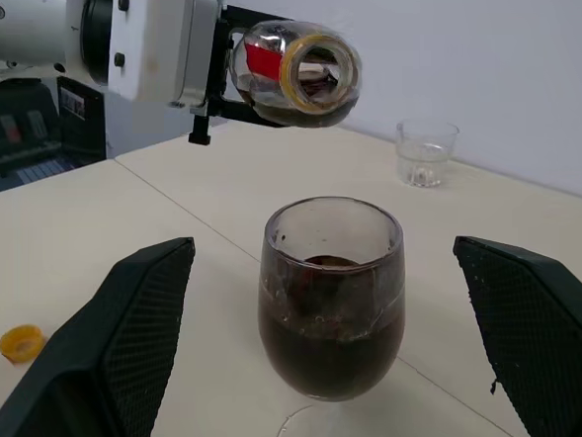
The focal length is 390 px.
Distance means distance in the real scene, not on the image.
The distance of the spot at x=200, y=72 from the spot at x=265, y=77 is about 1.1 inches.
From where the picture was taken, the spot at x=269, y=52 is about 6.1 inches away.
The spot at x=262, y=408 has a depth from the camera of 10.9 inches.
